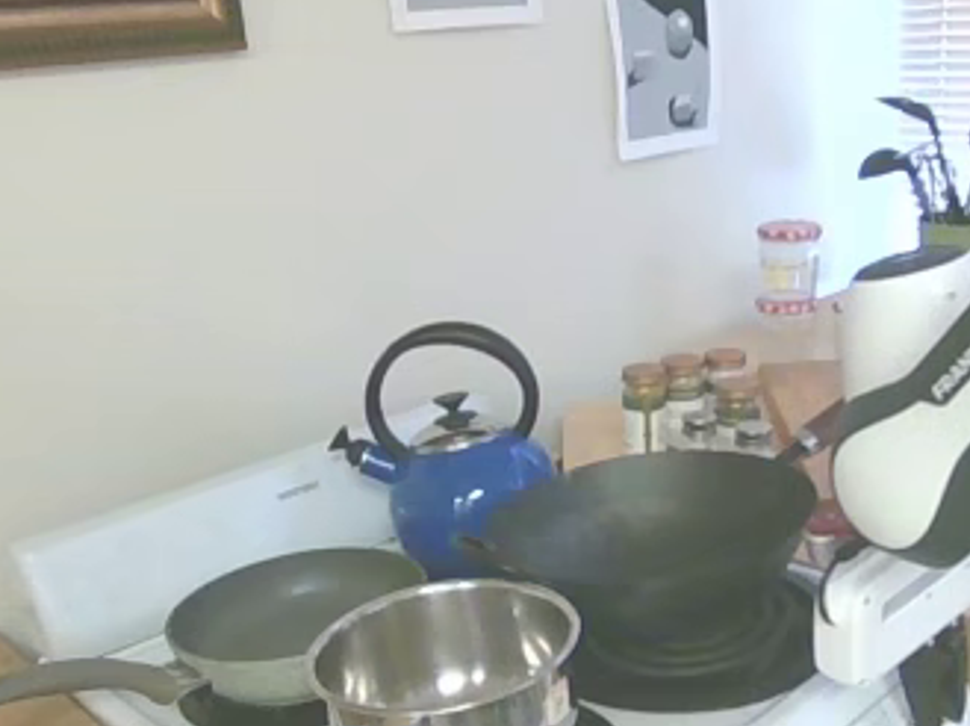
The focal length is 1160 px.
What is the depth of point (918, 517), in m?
0.58
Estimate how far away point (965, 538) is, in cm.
57.6
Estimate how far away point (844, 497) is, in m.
0.61
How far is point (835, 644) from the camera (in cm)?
72.7
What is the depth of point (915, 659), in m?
0.79
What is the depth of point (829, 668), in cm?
73.9
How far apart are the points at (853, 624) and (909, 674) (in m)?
0.12
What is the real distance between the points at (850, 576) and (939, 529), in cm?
14.6
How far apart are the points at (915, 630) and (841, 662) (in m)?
0.06
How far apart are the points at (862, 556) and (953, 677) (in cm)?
15.2
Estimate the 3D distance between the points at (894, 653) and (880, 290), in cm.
23.5
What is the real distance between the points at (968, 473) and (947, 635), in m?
0.27
